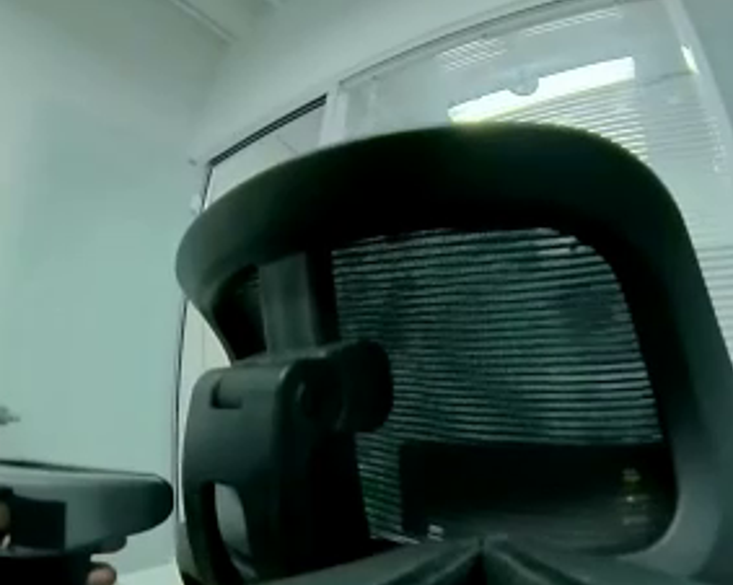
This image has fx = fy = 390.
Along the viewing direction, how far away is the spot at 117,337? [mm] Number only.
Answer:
1813
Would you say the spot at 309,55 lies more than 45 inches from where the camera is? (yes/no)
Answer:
yes
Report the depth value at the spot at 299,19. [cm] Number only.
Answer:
211.1
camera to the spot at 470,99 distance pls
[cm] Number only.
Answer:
126.2
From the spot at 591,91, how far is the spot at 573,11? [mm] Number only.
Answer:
388
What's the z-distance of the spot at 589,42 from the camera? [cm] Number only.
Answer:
103.9
